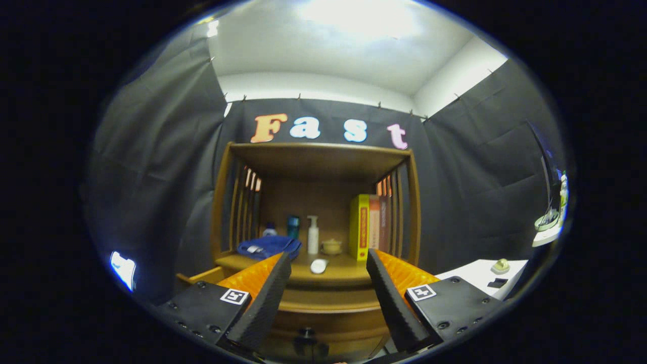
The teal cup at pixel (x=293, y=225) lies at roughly 29.5 inches from the camera.
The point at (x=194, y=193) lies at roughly 39.7 inches from the camera.
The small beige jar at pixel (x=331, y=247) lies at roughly 28.2 inches from the camera.
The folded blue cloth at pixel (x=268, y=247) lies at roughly 22.7 inches from the camera.
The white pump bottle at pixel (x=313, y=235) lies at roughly 29.4 inches from the camera.
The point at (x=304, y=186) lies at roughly 33.6 inches from the camera.
